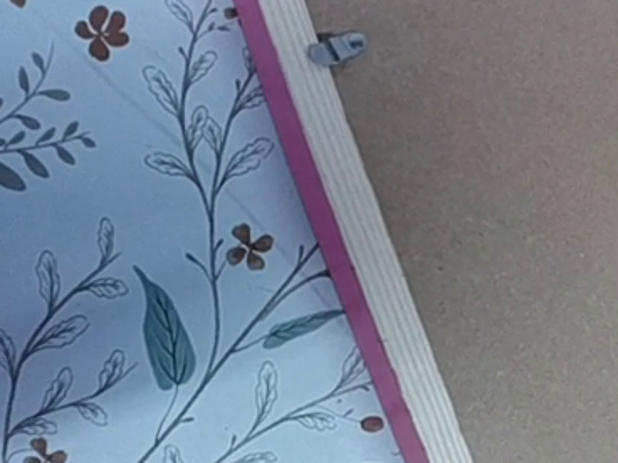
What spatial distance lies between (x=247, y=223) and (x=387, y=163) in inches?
1.80

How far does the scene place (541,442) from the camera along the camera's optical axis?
184 millimetres

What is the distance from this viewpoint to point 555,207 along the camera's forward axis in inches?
7.62

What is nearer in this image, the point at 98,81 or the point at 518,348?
the point at 98,81

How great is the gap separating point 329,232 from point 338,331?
0.032m

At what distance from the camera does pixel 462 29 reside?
187mm

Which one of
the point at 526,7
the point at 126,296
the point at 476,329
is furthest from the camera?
the point at 526,7

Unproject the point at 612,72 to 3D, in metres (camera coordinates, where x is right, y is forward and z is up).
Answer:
(0.128, 0.213, 0.068)

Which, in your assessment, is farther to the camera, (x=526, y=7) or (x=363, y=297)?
(x=526, y=7)

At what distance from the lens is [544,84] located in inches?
7.79

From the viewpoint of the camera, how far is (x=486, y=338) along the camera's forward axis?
0.586 feet

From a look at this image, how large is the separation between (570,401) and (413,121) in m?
0.118

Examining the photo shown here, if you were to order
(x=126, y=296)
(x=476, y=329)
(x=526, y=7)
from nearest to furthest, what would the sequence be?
(x=126, y=296) < (x=476, y=329) < (x=526, y=7)

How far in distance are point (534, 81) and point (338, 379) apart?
5.06 inches

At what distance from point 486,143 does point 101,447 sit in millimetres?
155

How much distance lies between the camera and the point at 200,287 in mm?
163

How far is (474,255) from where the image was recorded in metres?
0.179

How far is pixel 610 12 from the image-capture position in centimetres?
21.8

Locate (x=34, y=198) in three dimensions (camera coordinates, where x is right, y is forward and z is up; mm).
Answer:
(-78, 149, 9)

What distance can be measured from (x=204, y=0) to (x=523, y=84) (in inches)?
4.57

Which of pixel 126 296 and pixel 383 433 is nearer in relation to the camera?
pixel 126 296

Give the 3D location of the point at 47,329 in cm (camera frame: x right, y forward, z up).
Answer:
(-7.3, 14.8, -2.7)

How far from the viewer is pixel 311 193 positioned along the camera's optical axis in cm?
17.0
